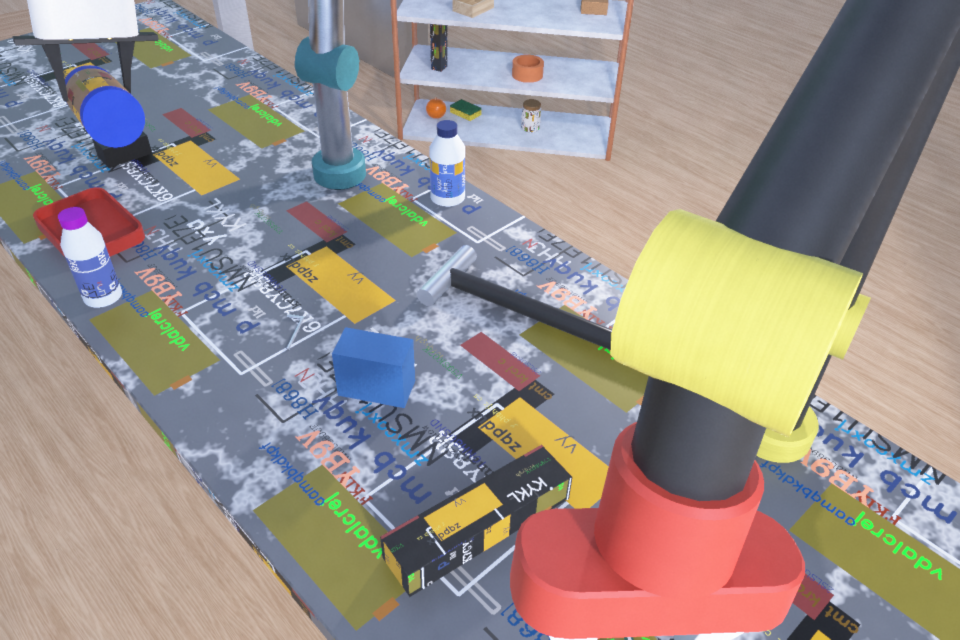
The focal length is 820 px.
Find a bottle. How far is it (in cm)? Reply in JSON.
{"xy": [104, 106], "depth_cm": 74.3}
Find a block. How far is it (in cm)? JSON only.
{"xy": [374, 367], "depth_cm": 90.7}
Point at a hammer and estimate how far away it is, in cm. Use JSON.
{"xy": [507, 299], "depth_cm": 105.5}
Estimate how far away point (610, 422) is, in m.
0.933
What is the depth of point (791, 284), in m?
0.276
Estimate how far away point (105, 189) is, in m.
1.257
